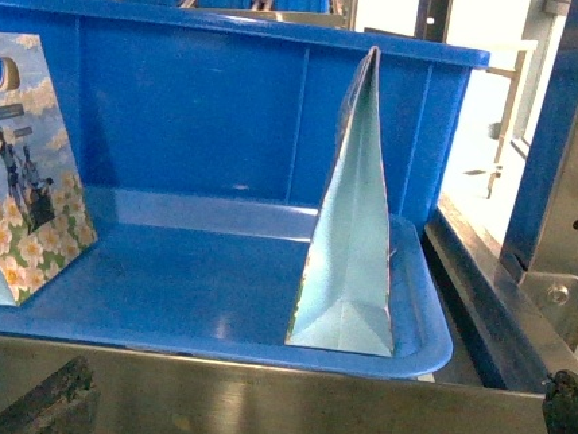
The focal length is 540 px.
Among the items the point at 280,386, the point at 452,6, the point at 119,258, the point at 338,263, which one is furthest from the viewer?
the point at 452,6

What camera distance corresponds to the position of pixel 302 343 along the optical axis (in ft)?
0.96

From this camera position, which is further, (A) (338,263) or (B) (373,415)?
(A) (338,263)

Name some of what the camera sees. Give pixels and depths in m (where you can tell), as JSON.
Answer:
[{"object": "blue tray", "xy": [220, 303]}, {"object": "flower bag", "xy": [0, 170], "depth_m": 0.319}]

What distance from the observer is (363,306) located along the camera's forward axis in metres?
0.29

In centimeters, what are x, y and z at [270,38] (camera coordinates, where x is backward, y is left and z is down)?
(-44.5, 1.6, -14.4)

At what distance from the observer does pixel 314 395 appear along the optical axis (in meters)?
0.23

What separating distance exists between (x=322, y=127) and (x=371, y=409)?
28.7 cm

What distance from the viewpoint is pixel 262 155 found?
478 millimetres

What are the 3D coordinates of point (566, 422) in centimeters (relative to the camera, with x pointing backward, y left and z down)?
(-9.1, -4.8, 3.5)

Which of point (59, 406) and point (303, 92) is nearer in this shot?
point (59, 406)

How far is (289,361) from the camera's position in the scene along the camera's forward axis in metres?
0.23

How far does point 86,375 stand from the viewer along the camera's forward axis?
90 mm

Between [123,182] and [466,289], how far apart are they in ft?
1.02

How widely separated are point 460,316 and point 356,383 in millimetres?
161

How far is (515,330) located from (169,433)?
193 mm

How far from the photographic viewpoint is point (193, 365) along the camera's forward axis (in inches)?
8.92

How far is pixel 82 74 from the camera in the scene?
1.514ft
